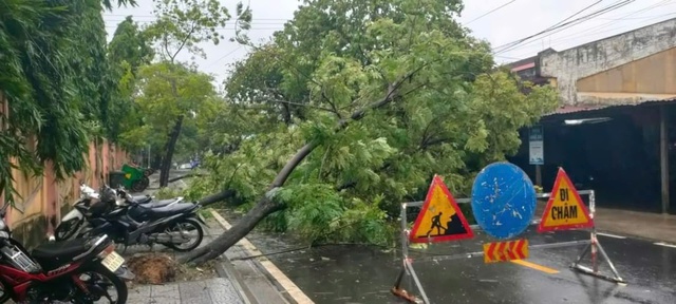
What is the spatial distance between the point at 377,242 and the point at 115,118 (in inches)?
513

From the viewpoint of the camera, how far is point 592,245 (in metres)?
7.44

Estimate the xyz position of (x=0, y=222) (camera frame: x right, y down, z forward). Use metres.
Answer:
(-3.23, 0.67, 5.56)

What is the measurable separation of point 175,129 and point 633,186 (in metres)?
17.9

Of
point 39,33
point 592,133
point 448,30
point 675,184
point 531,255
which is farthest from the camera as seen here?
point 448,30

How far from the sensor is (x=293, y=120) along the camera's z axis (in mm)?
15016

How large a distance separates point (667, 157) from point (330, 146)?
29.5ft

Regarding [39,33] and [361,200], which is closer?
[39,33]

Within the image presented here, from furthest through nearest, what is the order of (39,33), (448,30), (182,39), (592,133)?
(182,39) > (448,30) > (592,133) > (39,33)

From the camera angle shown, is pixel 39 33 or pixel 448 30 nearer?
pixel 39 33

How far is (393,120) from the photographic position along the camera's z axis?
10727 millimetres

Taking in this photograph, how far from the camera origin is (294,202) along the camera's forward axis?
30.1ft

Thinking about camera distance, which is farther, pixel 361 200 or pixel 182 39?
pixel 182 39

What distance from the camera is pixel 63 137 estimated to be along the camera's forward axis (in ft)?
19.7

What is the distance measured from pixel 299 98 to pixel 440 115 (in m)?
7.40

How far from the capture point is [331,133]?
9.44 m

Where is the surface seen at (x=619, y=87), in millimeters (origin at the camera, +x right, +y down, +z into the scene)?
(11456, -2644, 23641)

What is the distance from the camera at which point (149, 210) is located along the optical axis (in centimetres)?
917

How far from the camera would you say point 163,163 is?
1048 inches

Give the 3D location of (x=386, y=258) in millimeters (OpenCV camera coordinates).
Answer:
(743, 1640, 8977)

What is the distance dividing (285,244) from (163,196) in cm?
814

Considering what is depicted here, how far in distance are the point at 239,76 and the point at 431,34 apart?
15854mm

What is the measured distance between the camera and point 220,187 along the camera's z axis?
48.3ft
